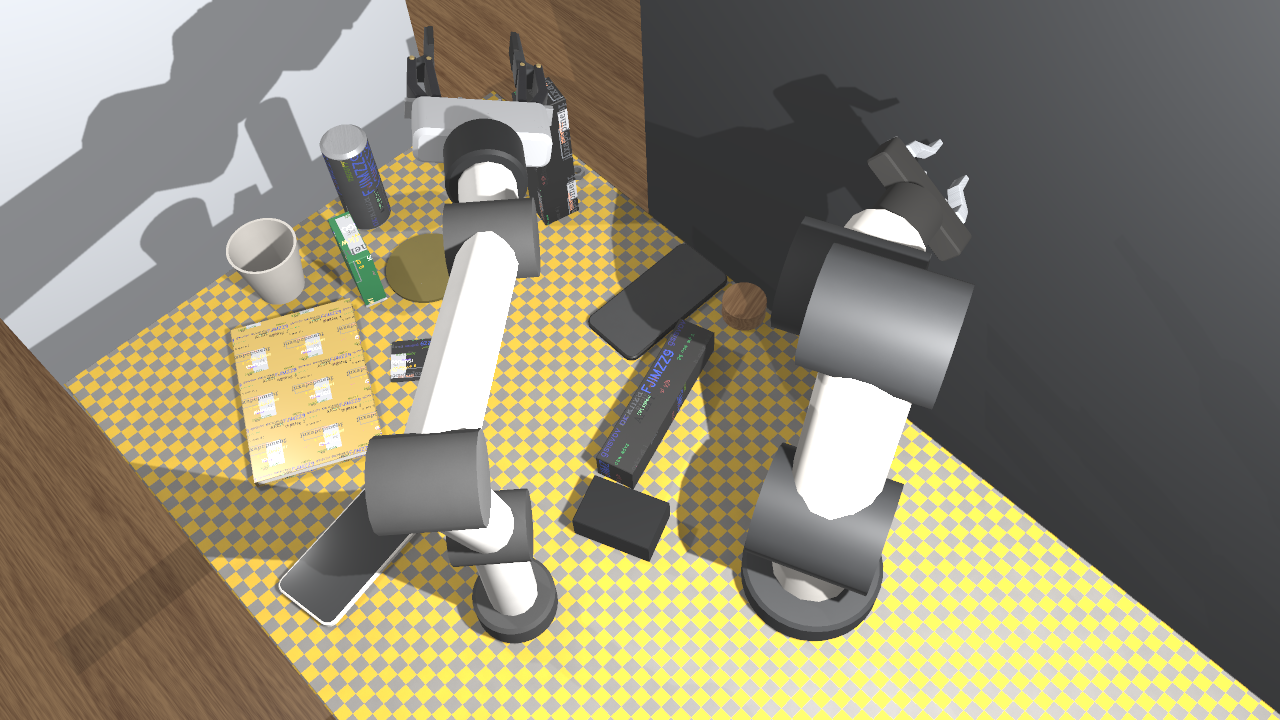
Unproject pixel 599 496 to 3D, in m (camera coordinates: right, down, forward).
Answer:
(-0.041, 0.138, 1.169)

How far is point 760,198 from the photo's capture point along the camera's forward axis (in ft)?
5.686

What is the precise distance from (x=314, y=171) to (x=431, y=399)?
3.352 feet

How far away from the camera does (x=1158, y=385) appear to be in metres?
1.335

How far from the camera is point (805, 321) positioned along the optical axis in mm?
888

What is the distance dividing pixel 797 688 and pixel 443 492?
0.539 m

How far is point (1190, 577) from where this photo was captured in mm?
1521

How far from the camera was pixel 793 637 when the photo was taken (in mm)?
1115

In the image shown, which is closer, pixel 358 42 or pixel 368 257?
pixel 368 257

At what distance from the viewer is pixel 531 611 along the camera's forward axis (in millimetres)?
1106

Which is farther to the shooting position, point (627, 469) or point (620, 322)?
point (620, 322)

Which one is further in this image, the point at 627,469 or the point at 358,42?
the point at 358,42

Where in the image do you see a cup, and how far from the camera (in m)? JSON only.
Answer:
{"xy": [266, 253], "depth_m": 1.350}

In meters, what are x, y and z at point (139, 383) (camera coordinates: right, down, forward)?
(-0.559, 0.026, 1.296)

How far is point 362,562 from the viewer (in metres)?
1.166

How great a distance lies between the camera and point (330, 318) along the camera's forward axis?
132.0 centimetres

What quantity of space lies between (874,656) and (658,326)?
0.428 m

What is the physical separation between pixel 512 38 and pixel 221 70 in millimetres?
524
